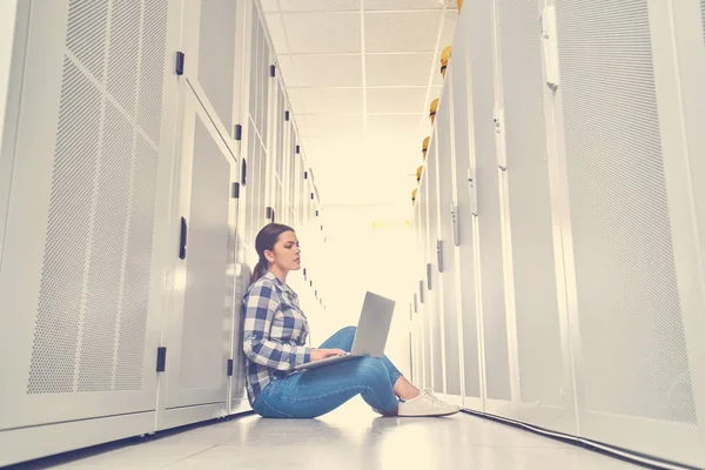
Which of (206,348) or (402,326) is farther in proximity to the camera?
(402,326)

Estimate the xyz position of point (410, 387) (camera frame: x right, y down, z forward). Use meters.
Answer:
(0.28, 0.72, 2.98)

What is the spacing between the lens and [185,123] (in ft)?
6.93

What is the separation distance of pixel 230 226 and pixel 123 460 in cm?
158

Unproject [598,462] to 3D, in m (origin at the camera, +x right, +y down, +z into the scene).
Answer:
(0.49, 0.46, 1.25)

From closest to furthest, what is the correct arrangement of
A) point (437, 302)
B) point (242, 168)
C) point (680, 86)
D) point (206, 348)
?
point (680, 86) < point (206, 348) < point (242, 168) < point (437, 302)

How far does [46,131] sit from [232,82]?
5.79 feet

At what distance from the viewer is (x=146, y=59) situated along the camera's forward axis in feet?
5.74

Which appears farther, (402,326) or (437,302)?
(402,326)

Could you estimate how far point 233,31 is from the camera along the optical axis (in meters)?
2.91

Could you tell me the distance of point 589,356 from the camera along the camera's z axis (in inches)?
56.4

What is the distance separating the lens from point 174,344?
201cm

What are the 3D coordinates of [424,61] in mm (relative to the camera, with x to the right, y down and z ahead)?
(597, -1431, 5172)

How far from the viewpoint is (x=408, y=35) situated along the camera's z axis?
481 cm

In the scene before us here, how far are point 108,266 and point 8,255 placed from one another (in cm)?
45

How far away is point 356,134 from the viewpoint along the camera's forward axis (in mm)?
6723

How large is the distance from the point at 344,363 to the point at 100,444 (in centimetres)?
135

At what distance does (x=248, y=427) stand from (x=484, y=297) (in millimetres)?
1078

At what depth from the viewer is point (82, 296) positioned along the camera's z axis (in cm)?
137

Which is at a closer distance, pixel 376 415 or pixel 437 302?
pixel 376 415

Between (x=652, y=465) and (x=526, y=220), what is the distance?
2.99 ft

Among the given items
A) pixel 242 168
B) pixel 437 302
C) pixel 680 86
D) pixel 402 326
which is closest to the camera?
pixel 680 86

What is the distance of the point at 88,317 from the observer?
1.40 m
